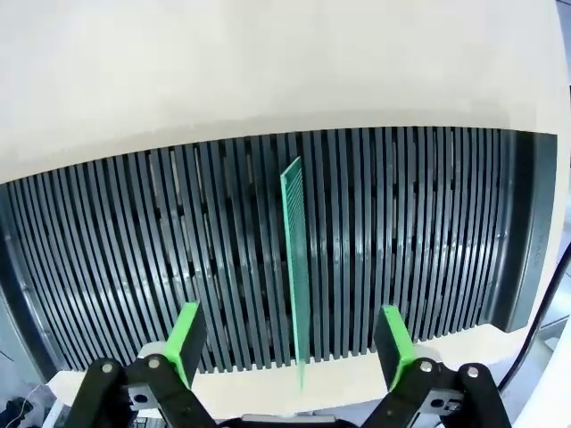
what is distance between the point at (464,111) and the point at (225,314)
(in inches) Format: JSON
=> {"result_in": 9.6}
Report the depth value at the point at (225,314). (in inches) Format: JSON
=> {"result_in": 8.9}
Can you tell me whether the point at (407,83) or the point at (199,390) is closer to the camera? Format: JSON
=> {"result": "point at (407,83)"}
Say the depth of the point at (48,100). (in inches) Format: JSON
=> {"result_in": 7.1}
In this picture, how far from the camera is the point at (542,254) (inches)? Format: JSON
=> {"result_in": 8.2}
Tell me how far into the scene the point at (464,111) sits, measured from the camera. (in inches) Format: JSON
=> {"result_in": 8.4}
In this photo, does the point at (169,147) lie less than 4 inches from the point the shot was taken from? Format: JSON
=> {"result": false}
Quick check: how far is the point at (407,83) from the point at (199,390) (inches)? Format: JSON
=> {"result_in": 12.4}
